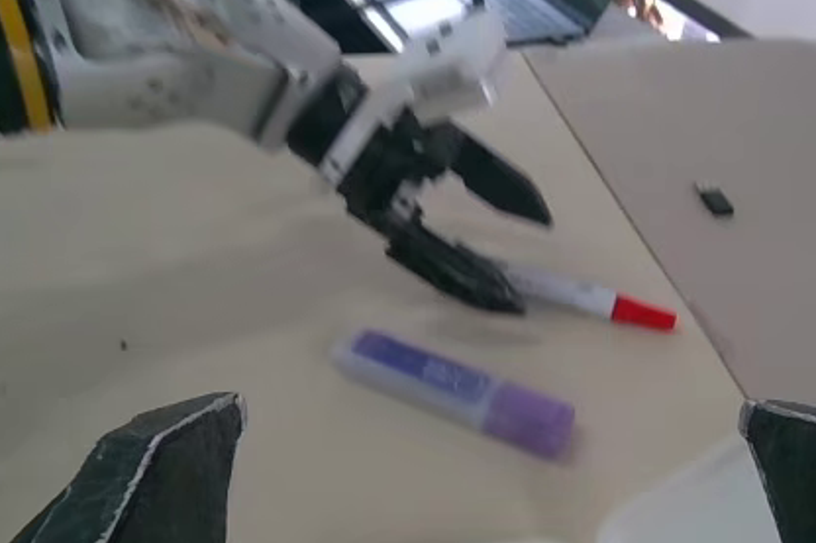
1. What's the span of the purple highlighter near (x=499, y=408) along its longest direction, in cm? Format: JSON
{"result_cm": 10.9}
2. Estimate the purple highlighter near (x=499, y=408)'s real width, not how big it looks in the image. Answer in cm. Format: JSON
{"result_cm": 2.3}
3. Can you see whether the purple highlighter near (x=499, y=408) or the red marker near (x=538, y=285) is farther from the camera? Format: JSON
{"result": "red marker"}
